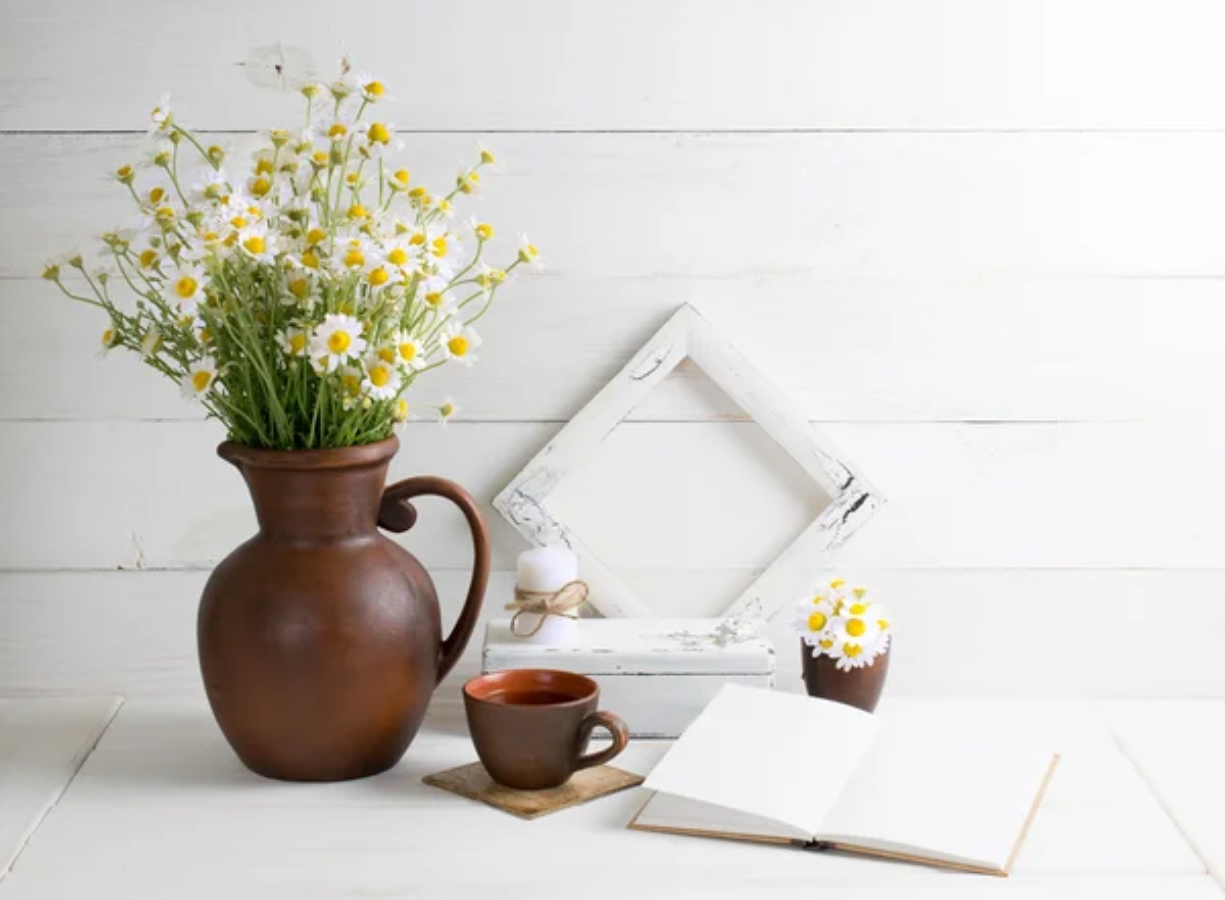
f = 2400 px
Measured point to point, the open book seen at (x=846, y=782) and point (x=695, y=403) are 0.37 m apart.
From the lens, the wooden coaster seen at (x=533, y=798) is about 1.46 m away.
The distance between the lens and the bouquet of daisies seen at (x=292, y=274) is 1.43 m.
